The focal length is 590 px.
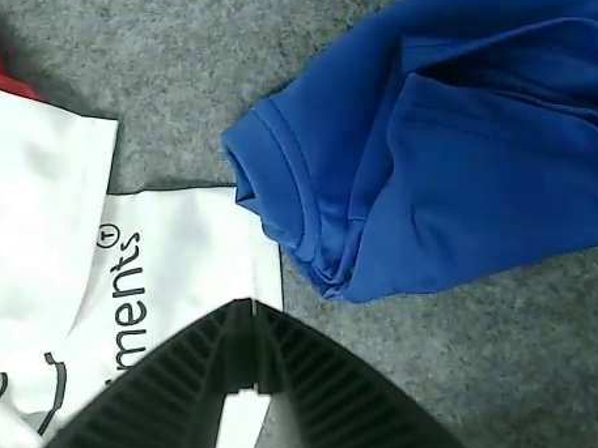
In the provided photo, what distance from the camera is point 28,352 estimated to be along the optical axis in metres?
0.238

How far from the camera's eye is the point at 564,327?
0.818 feet

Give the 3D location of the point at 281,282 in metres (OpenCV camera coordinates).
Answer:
(-0.008, 0.026, 0.265)

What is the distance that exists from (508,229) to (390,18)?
97 millimetres

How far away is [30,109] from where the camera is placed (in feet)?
0.820

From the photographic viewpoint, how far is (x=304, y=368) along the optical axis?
0.352 feet

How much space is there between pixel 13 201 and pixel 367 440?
0.686 ft

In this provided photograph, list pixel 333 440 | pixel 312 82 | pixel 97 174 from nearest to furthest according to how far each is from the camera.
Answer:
pixel 333 440 → pixel 312 82 → pixel 97 174

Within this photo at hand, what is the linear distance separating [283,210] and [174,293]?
0.059 metres

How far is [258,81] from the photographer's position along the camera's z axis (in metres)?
0.262

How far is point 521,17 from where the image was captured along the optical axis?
0.786 ft

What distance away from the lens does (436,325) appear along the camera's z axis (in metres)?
0.256

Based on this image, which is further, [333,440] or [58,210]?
[58,210]

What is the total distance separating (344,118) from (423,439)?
0.171 m

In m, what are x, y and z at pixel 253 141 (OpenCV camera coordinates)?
(-0.019, -0.034, 0.242)

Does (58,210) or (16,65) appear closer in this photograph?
(58,210)

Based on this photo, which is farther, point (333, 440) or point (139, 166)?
point (139, 166)

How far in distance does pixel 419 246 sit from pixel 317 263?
0.044 meters

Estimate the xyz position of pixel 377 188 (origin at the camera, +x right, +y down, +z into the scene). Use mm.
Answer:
(33, -15, 245)

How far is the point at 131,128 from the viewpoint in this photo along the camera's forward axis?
0.887 feet

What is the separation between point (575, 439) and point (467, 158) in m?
0.124

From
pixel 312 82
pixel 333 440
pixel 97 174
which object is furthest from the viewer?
pixel 97 174

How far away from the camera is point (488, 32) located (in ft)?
0.791
